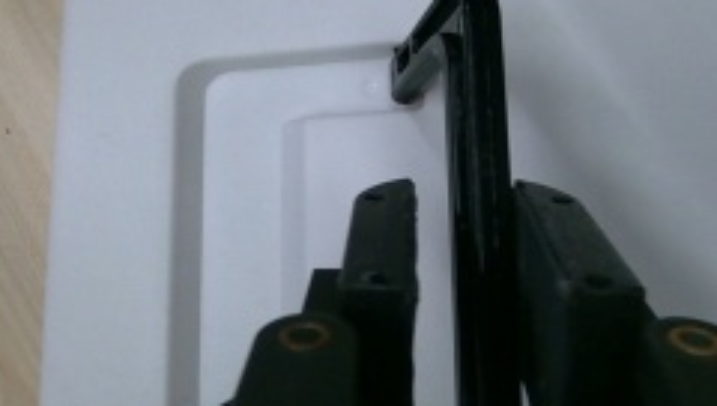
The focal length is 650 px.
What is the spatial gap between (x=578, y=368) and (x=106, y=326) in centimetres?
11.8

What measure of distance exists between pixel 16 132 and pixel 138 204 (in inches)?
2.61

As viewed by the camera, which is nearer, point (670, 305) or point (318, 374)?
point (318, 374)

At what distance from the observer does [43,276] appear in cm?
18.9

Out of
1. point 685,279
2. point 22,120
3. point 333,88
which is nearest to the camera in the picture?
point 685,279

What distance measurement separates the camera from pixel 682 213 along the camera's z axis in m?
0.133

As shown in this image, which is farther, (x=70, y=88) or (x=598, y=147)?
(x=70, y=88)

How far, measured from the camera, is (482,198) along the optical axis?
0.290 feet

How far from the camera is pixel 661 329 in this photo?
69 mm

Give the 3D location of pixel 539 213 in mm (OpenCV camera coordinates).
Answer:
(24, 1, 86)

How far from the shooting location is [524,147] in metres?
0.141

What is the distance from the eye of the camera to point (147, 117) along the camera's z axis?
0.159m

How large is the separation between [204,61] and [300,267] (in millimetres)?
55

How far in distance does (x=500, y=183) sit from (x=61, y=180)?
0.385 feet

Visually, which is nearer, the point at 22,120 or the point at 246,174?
the point at 246,174

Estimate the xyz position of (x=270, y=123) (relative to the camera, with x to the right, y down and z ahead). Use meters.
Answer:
(-0.021, -0.019, 0.156)

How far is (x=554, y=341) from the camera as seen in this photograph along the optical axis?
7.5 cm

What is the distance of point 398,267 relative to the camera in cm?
8.0

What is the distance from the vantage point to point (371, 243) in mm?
86

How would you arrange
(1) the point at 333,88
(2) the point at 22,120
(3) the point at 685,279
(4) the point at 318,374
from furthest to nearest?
1. (2) the point at 22,120
2. (1) the point at 333,88
3. (3) the point at 685,279
4. (4) the point at 318,374

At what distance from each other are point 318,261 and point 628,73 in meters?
0.080

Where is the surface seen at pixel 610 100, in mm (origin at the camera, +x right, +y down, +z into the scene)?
(55, -22, 137)

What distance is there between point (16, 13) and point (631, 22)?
0.177 m
